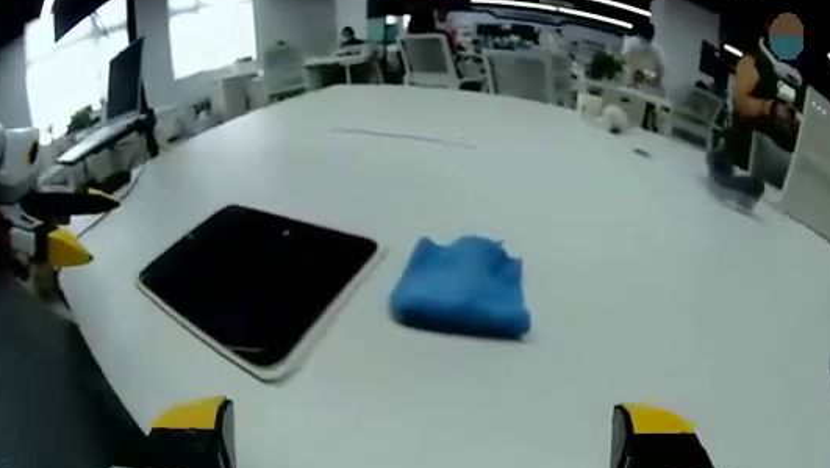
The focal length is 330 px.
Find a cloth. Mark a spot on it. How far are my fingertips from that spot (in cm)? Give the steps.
Where the fingertips would meet: pixel (436, 393), depth: about 12.8 cm
Cloth: pixel (463, 287), depth: about 23.2 cm
Ahead = object depth - fingertip depth = 23.2 - 12.8 = 10.4 cm
Right of the fingertips: about 2.7 cm
Down from the fingertips: about -3.5 cm
Straight-line distance = sqrt(ahead^2 + right^2 + down^2) = sqrt(10.4^2 + 2.7^2 + (-3.5)^2) = 11.3 cm
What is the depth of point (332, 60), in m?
3.32
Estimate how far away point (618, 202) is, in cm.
39.1
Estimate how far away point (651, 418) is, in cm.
7.7
